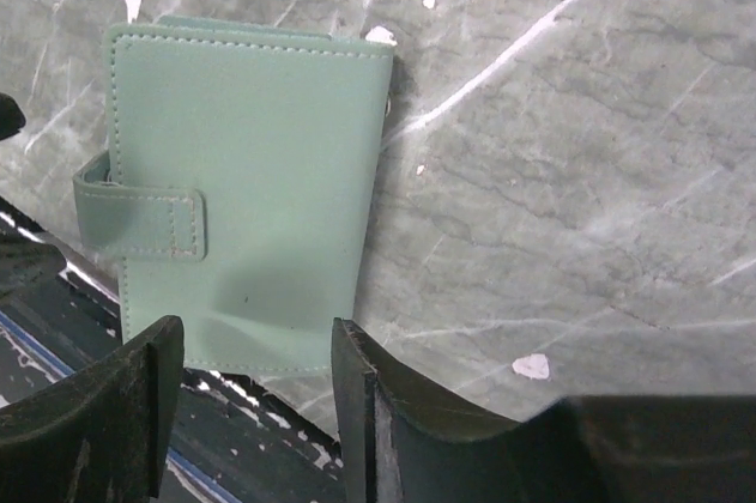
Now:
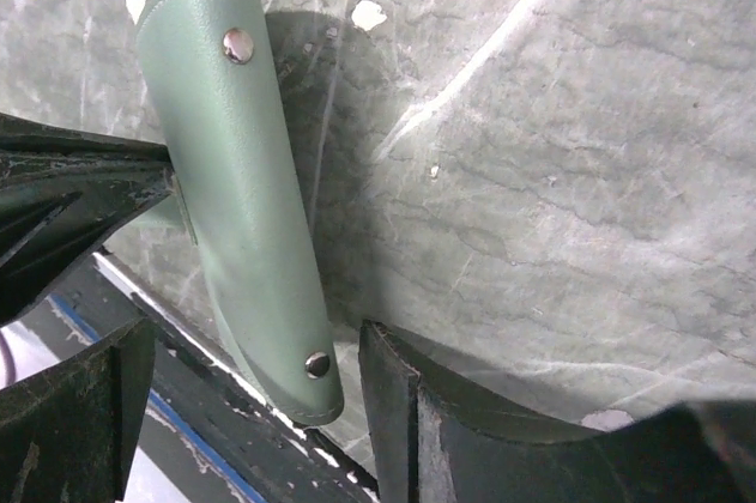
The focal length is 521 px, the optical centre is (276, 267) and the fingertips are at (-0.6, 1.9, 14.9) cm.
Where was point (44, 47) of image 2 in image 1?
out of view
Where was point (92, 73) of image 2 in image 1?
[58, 44]
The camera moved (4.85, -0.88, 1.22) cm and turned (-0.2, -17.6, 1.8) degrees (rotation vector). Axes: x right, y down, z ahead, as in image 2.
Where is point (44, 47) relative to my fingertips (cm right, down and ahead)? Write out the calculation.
In image 1: out of view, so can't triangulate
Estimated depth ≈ 21.7 cm
Right of the camera = (x - centre x) · depth / focal length = (44 - 276) · 21.7 / 521 = -9.7 cm
Down from the camera = (y - centre y) · depth / focal length = (47 - 267) · 21.7 / 521 = -9.2 cm
Offset = (right, down, depth) - fingertips = (-9.7, -9.2, 21.7) - (-0.6, 1.9, 14.9) = (-9.1, -11.1, 6.8) cm
Between the fingers? no
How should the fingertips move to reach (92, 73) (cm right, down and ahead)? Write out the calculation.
In image 1: (58, 44)
Lens distortion: small
Without the rotation = (58, 44) rotated by (0.2, 17.6, -1.8) degrees = (223, 63)
Shift in x = 223 - 92 = 131 px
Pixels from centre = 223 - 276 = -53 px
Depth = (focal length · move right - pixels from centre · move ahead) / shift = (521 · 4.85 - (-53) · 1.22) / 131 = (2526.85 - (-64.66)) / 131 = 2591.51 / 131 = 19.8 cm
Right of the camera = (x - centre x) · depth / focal length = (92 - 276) · 19.8 / 521 = -7.0 cm
Down from the camera = (y - centre y) · depth / focal length = (73 - 267) · 19.8 / 521 = -7.4 cm
Offset = (right, down, depth) - fingertips = (-7.0, -7.4, 19.8) - (-0.6, 1.9, 14.9) = (-6.4, -9.3, 4.9) cm
Between the fingers? no
